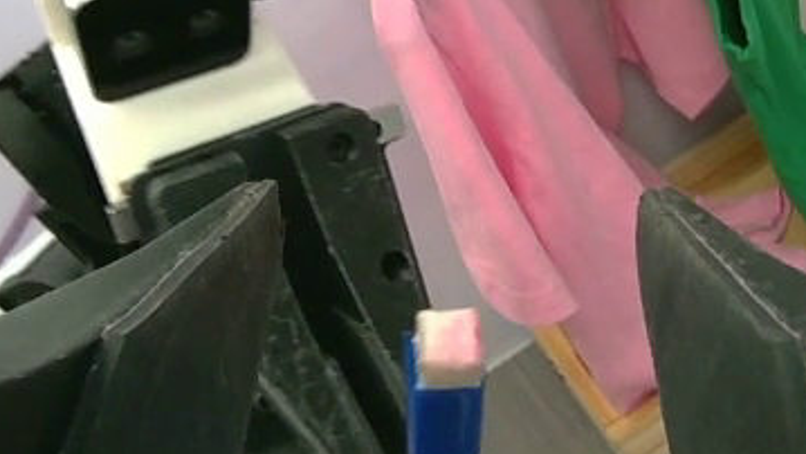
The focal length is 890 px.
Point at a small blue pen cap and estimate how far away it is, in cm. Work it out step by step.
Location: (443, 414)
Edge pixels: (406, 411), (480, 407)
Span in pixels = √((480 − 406)² + (411 − 407)²) = 74 px
Real span ≈ 1.2 cm
Distance = focal length × real span / span in pixels = 890 × 1.2 / 74 = 14.4 cm
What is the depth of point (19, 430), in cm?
6.5
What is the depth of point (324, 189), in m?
0.21
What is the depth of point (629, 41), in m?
0.79
